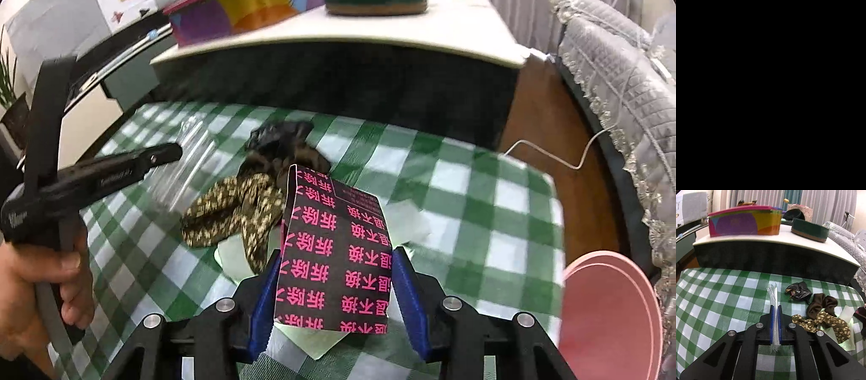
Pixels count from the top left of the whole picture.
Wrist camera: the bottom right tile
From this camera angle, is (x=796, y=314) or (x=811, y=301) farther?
(x=811, y=301)

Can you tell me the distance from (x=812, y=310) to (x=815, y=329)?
39 millimetres

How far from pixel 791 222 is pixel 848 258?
1.491 ft

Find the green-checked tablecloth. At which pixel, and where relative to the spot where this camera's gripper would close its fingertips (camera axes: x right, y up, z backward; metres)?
[717,301], offset (-0.131, -0.002, -0.051)

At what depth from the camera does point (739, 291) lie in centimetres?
20.6

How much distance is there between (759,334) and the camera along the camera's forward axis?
0.065 m

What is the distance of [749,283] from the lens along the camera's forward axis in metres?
0.226

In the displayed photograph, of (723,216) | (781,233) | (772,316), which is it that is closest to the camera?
(772,316)

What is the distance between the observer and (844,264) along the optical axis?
0.196 meters

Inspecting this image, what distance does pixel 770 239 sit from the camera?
0.643 ft

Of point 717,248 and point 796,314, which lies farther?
point 717,248

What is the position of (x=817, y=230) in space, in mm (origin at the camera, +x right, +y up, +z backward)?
(144, 173, -216)

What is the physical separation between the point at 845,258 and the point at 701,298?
417 mm

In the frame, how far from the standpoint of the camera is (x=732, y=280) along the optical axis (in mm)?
229

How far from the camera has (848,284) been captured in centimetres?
25.0

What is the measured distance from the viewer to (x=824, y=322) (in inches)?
5.33

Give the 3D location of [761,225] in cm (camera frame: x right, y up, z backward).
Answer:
(-2.6, 15.5, -19.5)

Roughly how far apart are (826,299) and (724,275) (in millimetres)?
271
